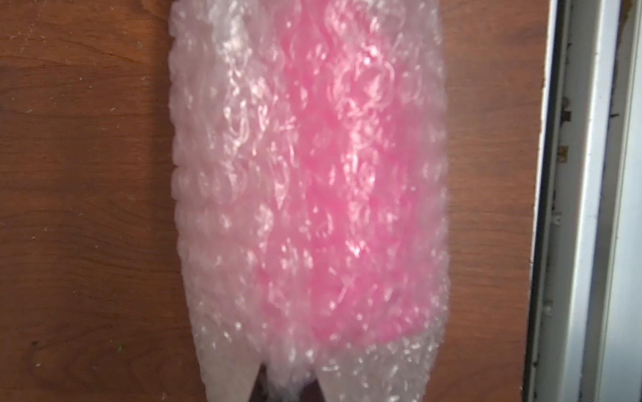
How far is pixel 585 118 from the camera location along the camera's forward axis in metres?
0.170

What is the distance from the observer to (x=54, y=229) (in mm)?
160

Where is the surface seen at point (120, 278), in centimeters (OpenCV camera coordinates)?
(-10.9, 3.9, 16.6)

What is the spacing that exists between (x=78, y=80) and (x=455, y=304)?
0.223 metres

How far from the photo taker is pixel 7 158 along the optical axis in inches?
6.04

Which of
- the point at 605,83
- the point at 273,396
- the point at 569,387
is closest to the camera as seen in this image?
the point at 273,396

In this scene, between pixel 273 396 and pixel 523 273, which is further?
pixel 523 273

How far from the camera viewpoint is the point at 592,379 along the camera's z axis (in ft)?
0.626

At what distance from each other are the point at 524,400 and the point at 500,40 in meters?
0.185

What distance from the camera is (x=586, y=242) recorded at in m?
0.177

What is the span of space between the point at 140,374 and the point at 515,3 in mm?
263

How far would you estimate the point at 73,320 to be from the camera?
16.8cm

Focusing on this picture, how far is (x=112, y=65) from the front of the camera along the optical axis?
149mm

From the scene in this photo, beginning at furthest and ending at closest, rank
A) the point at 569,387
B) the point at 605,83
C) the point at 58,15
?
the point at 569,387 → the point at 605,83 → the point at 58,15

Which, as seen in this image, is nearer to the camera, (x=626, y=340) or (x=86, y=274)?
(x=86, y=274)

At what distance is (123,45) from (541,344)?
267mm

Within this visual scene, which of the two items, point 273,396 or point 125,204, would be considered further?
point 125,204

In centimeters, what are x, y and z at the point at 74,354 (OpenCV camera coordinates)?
(-13.7, 7.9, 17.1)

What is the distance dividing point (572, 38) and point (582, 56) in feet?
0.033

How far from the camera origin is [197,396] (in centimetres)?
17.8

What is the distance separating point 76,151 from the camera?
0.155m

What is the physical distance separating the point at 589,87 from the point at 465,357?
141 mm

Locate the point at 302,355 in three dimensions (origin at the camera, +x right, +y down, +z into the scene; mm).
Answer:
(-5, 37, 87)
